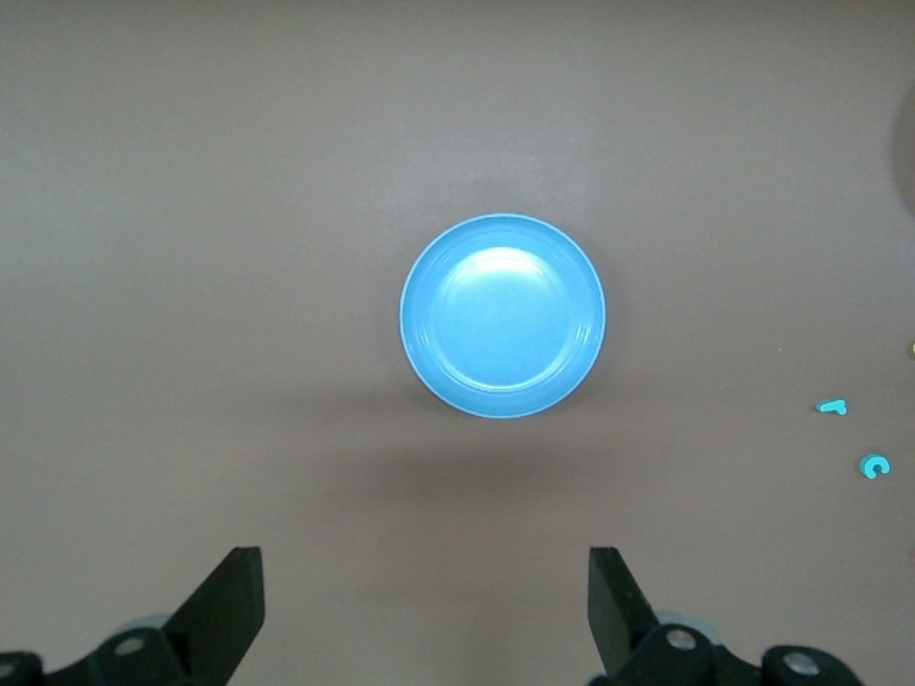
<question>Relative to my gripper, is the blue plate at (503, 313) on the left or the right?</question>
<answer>right</answer>
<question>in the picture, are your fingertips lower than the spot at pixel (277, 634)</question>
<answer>no</answer>
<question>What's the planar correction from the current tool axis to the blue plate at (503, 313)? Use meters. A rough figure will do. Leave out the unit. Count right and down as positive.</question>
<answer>0.05, -0.06</answer>
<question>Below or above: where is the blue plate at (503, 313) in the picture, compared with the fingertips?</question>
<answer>above</answer>
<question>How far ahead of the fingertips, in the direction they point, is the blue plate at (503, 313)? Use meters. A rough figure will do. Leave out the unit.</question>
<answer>0.39</answer>
